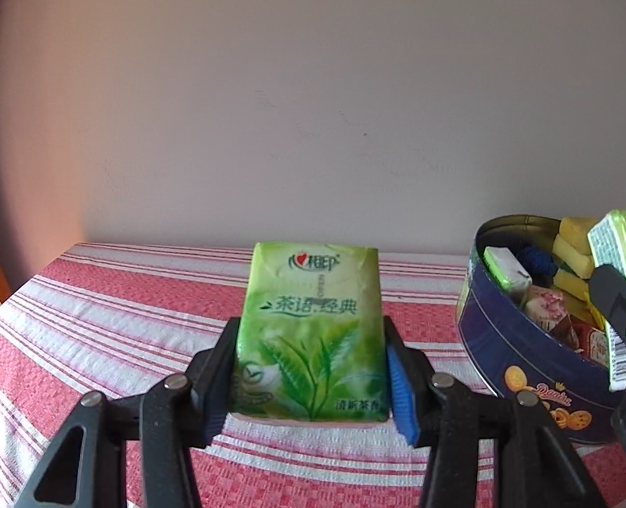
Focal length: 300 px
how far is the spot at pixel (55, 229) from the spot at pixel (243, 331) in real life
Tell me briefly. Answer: approx 0.564 m
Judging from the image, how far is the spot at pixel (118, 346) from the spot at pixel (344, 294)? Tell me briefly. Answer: Roughly 0.215 m.
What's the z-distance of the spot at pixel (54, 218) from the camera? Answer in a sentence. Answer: It's about 0.401 m away.
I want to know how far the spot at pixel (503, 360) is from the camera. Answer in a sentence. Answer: The depth is 0.155 m.
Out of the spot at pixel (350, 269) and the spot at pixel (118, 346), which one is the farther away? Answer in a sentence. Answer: It's the spot at pixel (118, 346).
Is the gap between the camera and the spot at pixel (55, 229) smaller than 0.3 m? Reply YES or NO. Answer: NO
